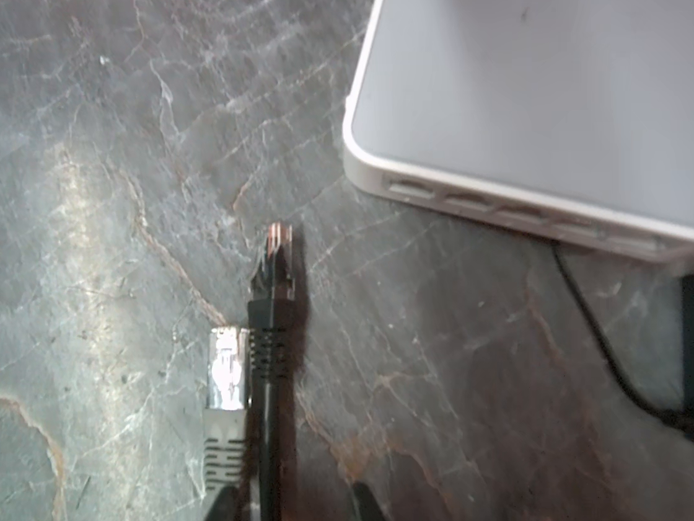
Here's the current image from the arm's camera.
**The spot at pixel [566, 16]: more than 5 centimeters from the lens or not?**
yep

